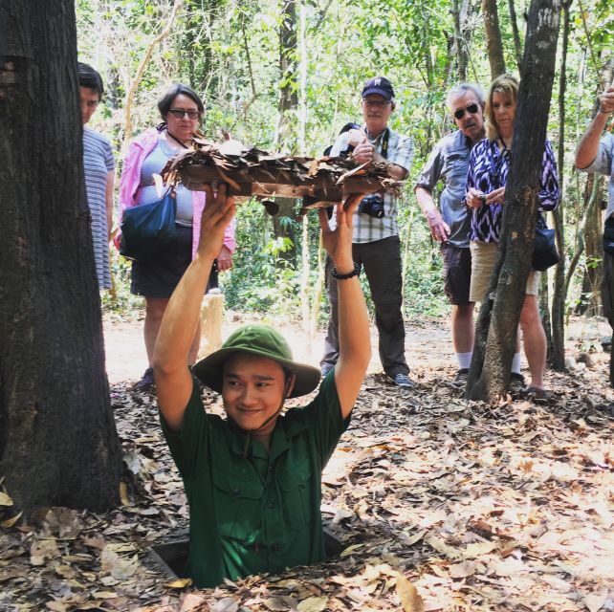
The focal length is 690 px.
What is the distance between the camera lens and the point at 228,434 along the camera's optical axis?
2.80 m

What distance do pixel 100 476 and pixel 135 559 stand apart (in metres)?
0.48

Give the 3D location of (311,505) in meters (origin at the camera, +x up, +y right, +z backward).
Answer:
(-0.82, 0.02, -2.83)

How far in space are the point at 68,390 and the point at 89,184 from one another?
233cm

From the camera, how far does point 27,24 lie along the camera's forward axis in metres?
2.98

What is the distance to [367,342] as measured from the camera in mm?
2812

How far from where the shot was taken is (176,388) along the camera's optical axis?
8.27 feet

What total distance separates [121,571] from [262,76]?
15913mm

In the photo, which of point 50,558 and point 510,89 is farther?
point 510,89

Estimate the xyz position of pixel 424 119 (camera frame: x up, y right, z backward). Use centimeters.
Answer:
(324, 203, -1199)

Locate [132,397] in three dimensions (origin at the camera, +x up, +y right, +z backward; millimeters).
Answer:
(-705, -1348, -5348)

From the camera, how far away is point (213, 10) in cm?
1485

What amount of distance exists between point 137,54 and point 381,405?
36.2 feet

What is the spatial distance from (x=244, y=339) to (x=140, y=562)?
1.06 meters

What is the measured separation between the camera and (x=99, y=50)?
44.4 feet

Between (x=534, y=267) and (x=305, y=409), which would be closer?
(x=305, y=409)

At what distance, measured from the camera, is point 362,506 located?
367 centimetres

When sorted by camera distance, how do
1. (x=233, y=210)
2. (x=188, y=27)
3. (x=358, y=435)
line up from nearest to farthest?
(x=233, y=210), (x=358, y=435), (x=188, y=27)

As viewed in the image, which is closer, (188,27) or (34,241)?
(34,241)

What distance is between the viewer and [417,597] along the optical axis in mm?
2580

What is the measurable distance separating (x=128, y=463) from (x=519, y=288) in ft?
10.3

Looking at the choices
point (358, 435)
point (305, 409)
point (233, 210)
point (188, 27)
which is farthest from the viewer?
point (188, 27)

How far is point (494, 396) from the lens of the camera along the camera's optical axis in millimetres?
5273
